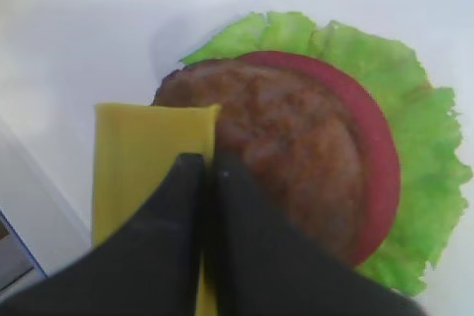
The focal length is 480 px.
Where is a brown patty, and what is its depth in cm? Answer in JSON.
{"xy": [284, 125], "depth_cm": 15.6}
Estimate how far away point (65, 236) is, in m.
0.224
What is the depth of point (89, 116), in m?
0.232
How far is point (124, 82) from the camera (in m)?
0.227
